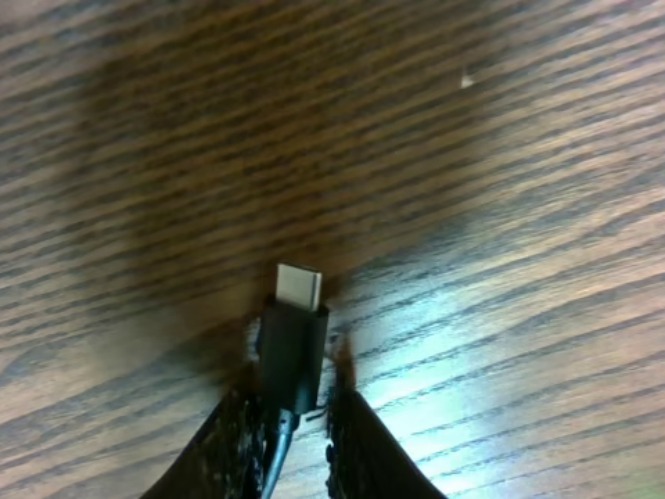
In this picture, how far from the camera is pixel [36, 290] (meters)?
In this image, the depth of pixel [36, 290] is roughly 0.081 m.
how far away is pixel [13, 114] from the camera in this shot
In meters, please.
The distance between the lens and pixel [13, 114] is 0.066 m.
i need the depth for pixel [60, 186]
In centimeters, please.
Seen from the camera, pixel [60, 186] lies at a depth of 7.2 cm.
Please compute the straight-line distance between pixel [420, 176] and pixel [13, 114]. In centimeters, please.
The distance of pixel [420, 176] from pixel [13, 114] is about 6.6 cm.
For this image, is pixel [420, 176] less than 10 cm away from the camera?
Yes.
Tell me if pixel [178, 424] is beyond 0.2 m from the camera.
No.
